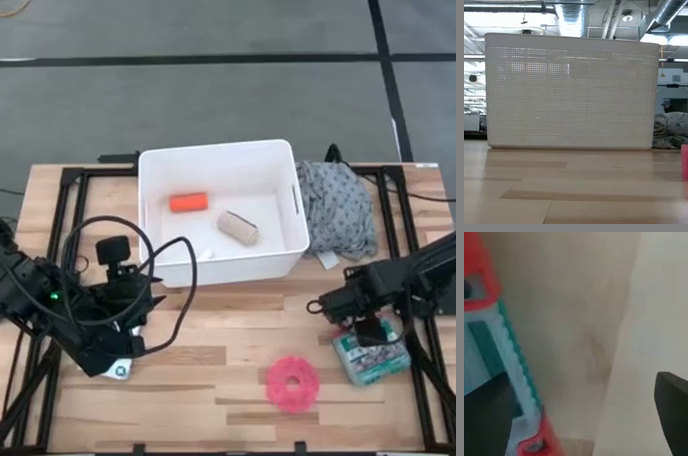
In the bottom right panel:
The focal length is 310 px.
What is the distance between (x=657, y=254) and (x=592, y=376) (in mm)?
63

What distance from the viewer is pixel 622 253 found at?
123 mm

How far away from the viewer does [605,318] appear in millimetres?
136

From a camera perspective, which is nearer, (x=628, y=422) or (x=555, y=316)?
(x=555, y=316)

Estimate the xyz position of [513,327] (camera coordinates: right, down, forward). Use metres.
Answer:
(-0.028, -0.007, 0.137)

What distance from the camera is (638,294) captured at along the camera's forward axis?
132mm

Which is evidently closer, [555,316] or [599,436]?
[555,316]

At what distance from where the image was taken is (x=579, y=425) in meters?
0.164

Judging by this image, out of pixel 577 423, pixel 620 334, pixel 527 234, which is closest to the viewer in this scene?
pixel 527 234

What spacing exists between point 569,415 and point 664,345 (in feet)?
0.193

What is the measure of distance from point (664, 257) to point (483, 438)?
9.5cm

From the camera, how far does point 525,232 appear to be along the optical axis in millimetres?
118

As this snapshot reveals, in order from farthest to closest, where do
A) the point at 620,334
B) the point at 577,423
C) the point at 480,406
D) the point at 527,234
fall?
the point at 577,423 → the point at 620,334 → the point at 527,234 → the point at 480,406

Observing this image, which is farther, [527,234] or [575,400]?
[575,400]

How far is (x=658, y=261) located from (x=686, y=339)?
0.039 m

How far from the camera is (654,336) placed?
0.463 feet

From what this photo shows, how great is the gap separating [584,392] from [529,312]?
49 mm

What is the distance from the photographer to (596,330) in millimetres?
139

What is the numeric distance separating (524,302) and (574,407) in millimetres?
61

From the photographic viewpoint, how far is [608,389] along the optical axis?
15.4cm

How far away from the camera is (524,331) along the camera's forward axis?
13.8 centimetres

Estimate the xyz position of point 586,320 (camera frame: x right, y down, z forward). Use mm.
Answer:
(4, -10, 136)

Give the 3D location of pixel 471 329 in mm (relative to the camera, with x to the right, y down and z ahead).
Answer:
(-31, -4, 90)
